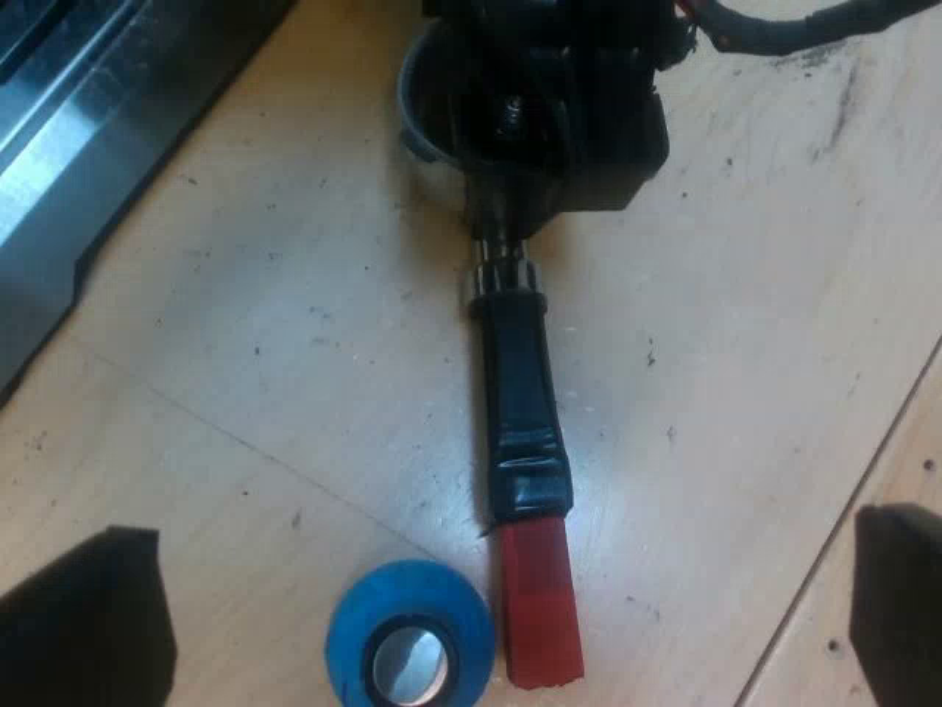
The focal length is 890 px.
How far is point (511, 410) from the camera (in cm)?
27.3
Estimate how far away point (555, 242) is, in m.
0.31
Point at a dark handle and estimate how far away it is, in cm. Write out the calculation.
Pixel: (527, 464)
Edge pixels: (505, 291), (534, 516)
Span in pixels = √((534 − 505)² + (516 − 291)²) = 227 px
Actual span ≈ 7.1 cm
Depth = focal length × actual span / span in pixels = 890 × 7.1 / 227 = 27.8 cm
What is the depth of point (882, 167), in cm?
32.9
